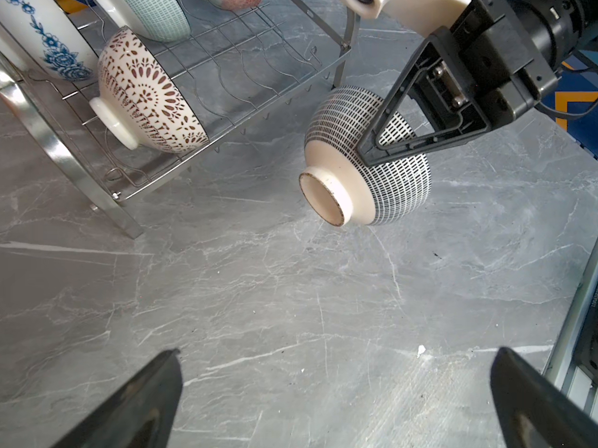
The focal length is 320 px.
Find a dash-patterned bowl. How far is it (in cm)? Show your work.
Position in the image: (391, 197)
Opposite edges: (315, 113), (397, 218)
Size in pixels = sqrt((397 - 315)**2 + (218 - 113)**2) = 133 px
Real size ~ 9.5 cm
Depth = focal length * real size / size in pixels = 320 * 9.5 / 133 = 22.9 cm
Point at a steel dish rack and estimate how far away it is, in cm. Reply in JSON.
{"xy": [40, 123], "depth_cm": 21.2}
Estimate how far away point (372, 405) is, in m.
0.309
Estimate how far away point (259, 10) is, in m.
0.511
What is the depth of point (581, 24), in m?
0.201
